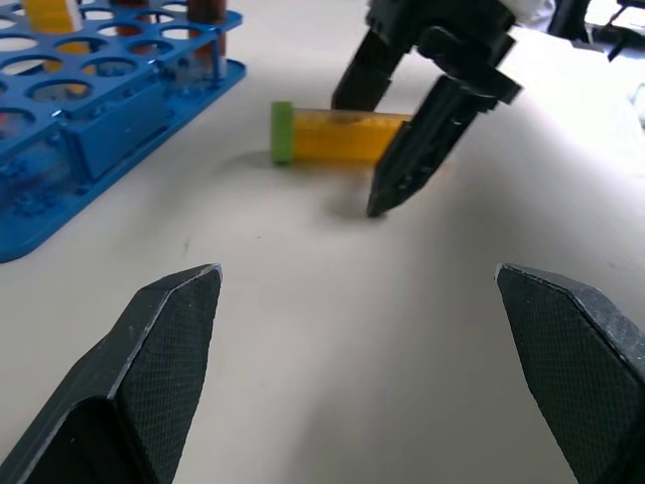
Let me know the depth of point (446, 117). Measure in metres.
0.167 m.
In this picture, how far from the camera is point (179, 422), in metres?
0.073 m.
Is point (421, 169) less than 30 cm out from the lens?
Yes.
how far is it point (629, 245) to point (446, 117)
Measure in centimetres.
13.3 cm.
